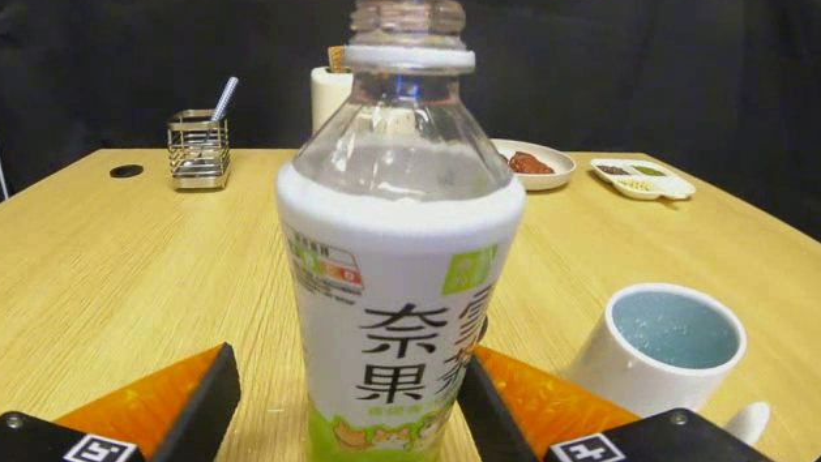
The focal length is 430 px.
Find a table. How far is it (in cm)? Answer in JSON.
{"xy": [26, 306], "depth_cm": 25.6}
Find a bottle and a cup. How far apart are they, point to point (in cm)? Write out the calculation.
Bottle: at (398, 264), depth ≈ 8.3 cm
Cup: at (662, 347), depth ≈ 15.7 cm
Difference in the image plane ≈ 16.9 cm
Depth difference = 15.7 - 8.3 = 7.4 cm
Distance = √(difference in the image plane² + depth difference²) = √(16.9² + 7.4²) = 18.4 cm
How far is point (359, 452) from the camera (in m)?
0.117
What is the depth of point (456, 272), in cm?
8.6
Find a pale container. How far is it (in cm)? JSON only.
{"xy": [332, 92], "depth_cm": 43.4}
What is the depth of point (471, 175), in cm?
8.8
